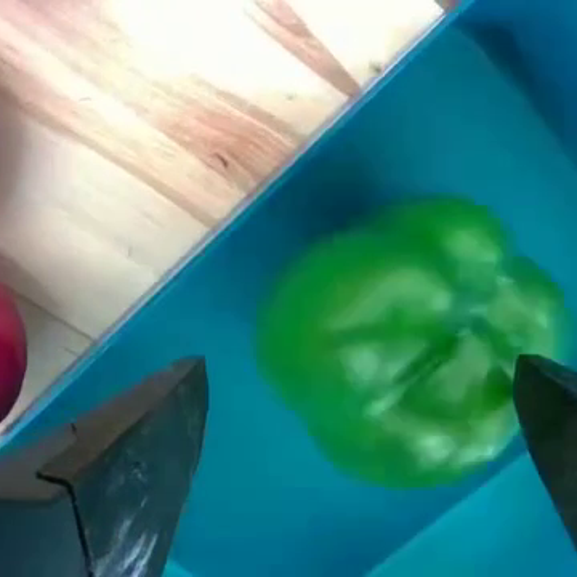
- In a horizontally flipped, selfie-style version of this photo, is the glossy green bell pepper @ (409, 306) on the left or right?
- Left
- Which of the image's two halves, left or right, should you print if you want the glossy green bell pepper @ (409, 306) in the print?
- Right
